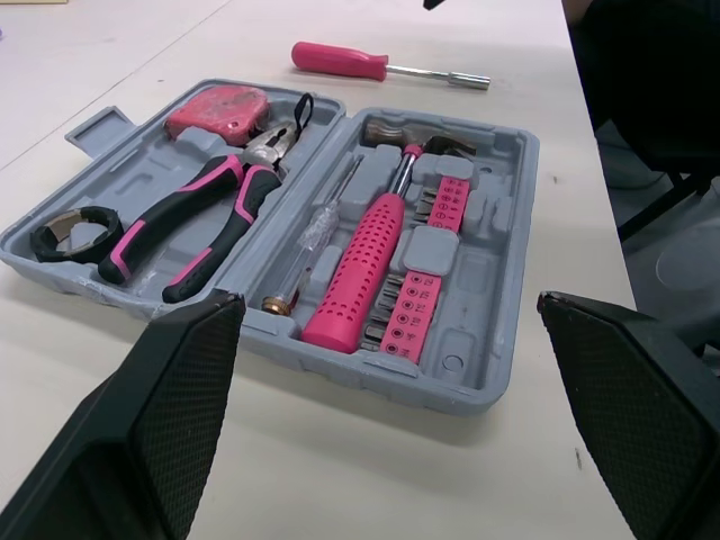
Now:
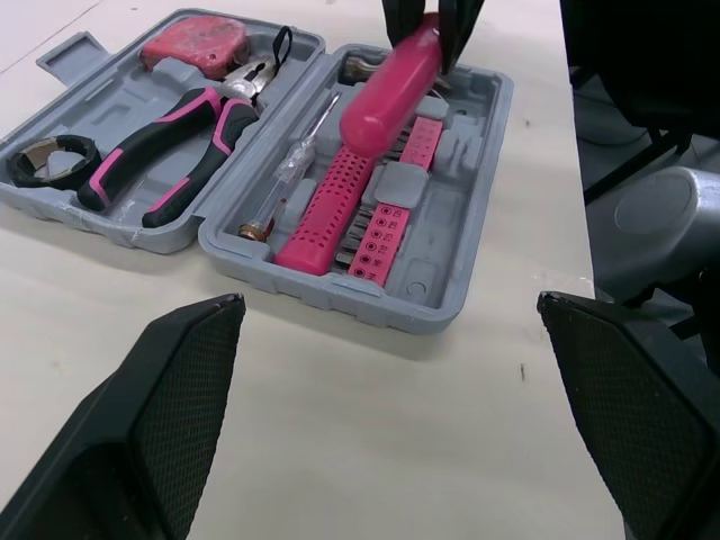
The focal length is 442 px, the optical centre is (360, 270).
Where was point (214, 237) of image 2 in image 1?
hidden
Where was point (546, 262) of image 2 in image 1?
hidden
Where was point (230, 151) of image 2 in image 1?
[252, 218]
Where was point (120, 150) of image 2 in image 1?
[143, 221]
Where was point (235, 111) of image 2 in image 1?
[258, 178]
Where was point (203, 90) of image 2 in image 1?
[225, 157]
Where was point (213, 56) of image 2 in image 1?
[235, 124]
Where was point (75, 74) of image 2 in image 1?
[102, 147]
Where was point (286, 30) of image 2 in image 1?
[307, 97]
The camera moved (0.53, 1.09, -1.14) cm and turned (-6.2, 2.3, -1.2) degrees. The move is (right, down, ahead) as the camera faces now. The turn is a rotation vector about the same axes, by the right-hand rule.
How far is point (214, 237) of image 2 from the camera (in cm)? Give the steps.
In image 1: hidden, so can't triangulate
Depth by eye: about 19.0 cm
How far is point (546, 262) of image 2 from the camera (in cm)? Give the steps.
In image 1: hidden, so can't triangulate
Depth by eye: about 21.8 cm
